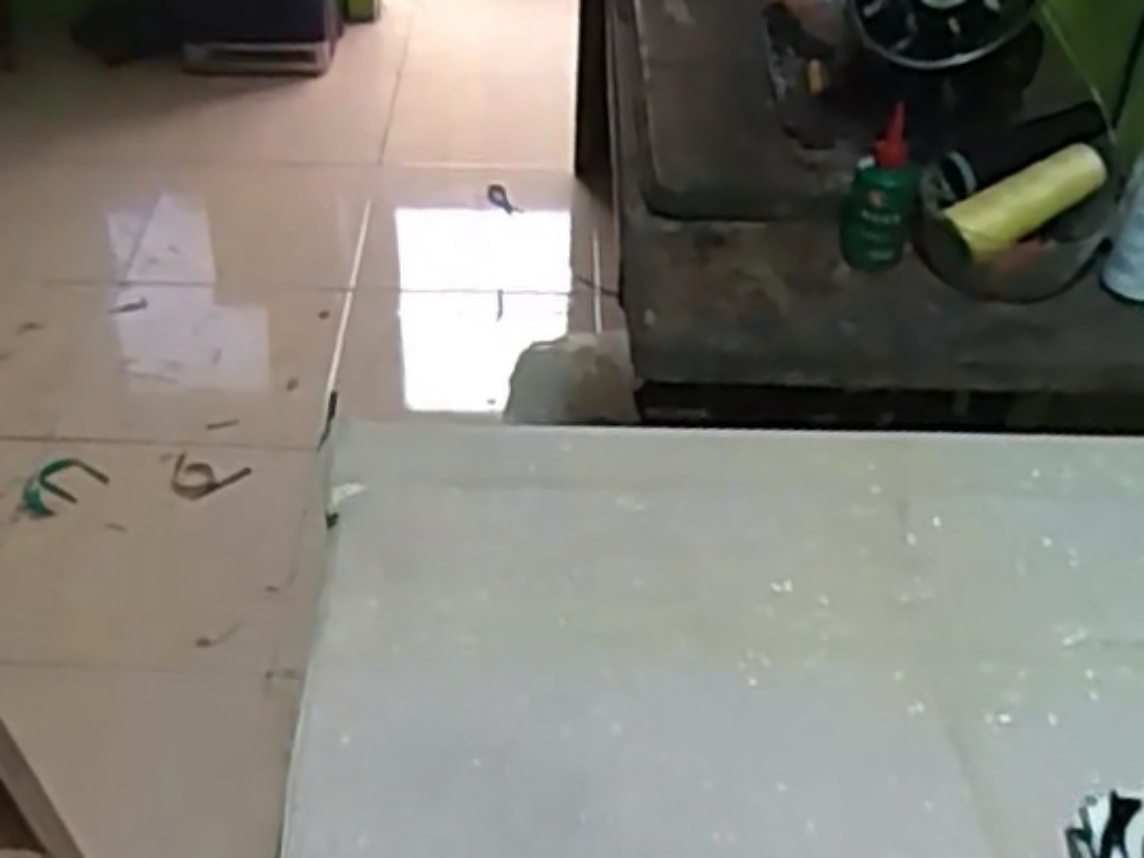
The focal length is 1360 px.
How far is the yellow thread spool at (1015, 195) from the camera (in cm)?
91.5
